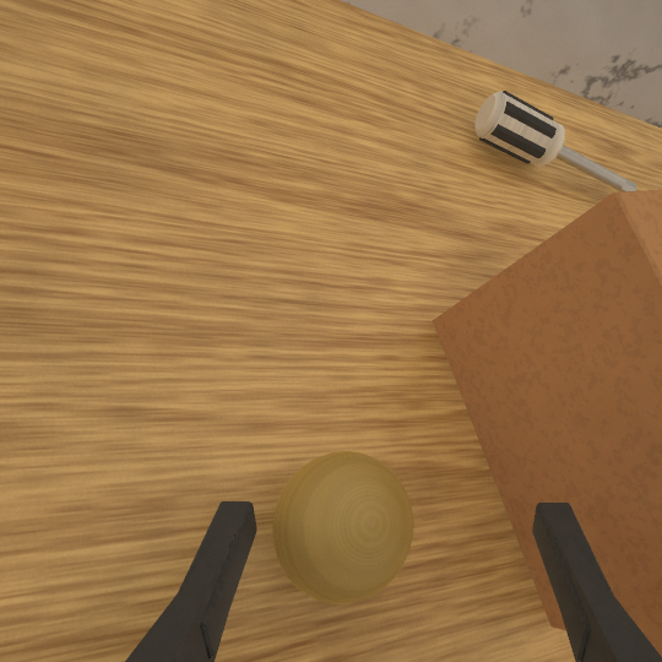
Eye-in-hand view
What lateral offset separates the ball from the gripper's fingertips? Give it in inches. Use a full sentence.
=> The left-right offset of the ball with respect to the end effector is 0.5 inches left.
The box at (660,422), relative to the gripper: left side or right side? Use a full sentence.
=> To line up with the box, the gripper must shift right.
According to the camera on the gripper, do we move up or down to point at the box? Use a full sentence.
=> In the gripper's camera frame, the direction toward the box is up.
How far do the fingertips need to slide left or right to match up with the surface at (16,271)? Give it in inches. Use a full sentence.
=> The TCP must translate sideways to align with the surface at (16,271), by 4.4 inches left.
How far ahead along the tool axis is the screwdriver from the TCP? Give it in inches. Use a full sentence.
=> Along the tool axis, the screwdriver sits beyond the tool tip by 6.7 inches.
